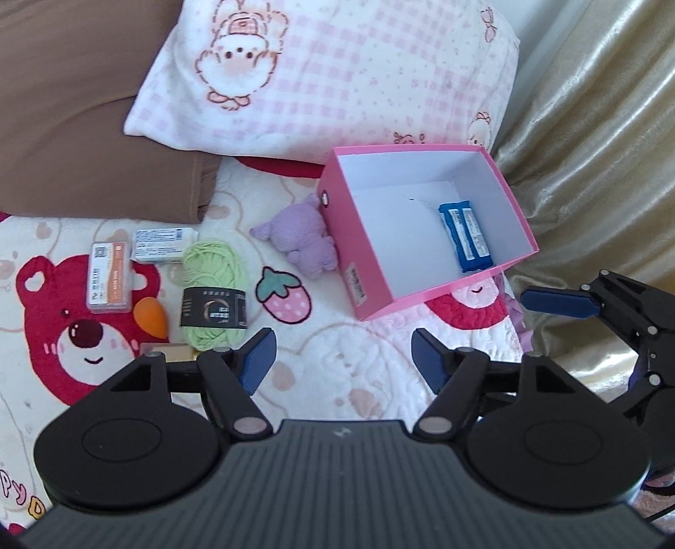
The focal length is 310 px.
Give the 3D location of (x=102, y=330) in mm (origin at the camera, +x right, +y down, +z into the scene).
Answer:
(-291, 85, 298)

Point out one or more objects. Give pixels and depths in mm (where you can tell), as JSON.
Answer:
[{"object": "pink checked pillow", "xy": [337, 72], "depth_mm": 371}, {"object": "purple plush", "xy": [299, 240], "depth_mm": 393}, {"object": "gold curtain", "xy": [599, 126]}, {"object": "brown pillow", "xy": [76, 105]}, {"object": "blue packet", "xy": [464, 236], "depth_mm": 488}, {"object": "pink box", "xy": [367, 270], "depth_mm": 347}]

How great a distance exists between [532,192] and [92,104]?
2.930ft

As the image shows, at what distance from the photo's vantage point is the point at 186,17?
0.241m

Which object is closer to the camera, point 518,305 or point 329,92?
point 329,92

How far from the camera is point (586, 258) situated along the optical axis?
0.591m

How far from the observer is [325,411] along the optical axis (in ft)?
1.137

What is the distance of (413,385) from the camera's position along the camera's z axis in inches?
15.36

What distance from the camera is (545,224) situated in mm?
702

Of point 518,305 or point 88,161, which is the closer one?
point 88,161

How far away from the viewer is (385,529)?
35 millimetres

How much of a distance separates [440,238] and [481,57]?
34.4cm

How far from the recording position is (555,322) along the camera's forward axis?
0.653 m

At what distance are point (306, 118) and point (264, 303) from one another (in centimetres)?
24.5

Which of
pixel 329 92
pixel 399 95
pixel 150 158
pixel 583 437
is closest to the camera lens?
pixel 583 437

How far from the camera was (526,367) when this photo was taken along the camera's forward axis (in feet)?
0.257

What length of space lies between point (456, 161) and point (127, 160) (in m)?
0.497

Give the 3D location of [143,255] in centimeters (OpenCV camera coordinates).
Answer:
(-24.6, -0.7, 33.8)
